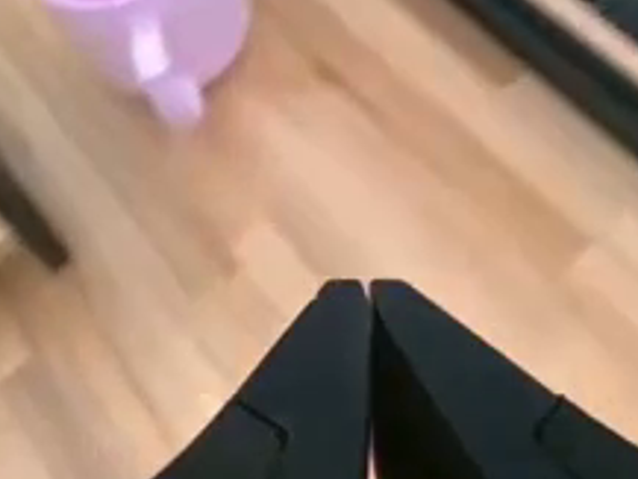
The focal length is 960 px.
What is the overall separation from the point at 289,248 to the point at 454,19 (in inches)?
5.42

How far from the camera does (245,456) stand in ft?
0.218

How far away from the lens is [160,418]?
1.334 feet

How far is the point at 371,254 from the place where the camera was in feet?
1.366

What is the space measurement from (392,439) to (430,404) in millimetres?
14

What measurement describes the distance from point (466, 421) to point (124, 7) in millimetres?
340

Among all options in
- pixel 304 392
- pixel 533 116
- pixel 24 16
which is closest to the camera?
pixel 304 392

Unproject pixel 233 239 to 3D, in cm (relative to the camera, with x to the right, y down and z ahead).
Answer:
(-3.9, -0.1, 43.2)

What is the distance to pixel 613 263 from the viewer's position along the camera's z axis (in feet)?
1.293

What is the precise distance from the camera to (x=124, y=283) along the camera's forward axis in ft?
1.425

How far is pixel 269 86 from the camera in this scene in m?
0.460

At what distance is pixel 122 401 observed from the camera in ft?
1.354

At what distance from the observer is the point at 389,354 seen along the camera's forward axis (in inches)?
3.51

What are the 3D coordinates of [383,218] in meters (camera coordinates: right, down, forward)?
(0.028, -0.010, 0.422)

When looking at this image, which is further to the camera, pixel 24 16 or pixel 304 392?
pixel 24 16

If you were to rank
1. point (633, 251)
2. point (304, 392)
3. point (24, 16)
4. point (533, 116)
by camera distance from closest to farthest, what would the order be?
1. point (304, 392)
2. point (633, 251)
3. point (533, 116)
4. point (24, 16)

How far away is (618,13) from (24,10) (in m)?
0.548

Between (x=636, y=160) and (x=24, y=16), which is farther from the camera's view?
(x=24, y=16)

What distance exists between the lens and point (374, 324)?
0.306 ft

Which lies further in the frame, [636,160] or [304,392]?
[636,160]

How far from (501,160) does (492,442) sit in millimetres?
360

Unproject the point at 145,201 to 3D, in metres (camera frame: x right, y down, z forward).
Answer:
(-0.082, -0.019, 0.449)

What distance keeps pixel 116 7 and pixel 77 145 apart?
4.18 inches
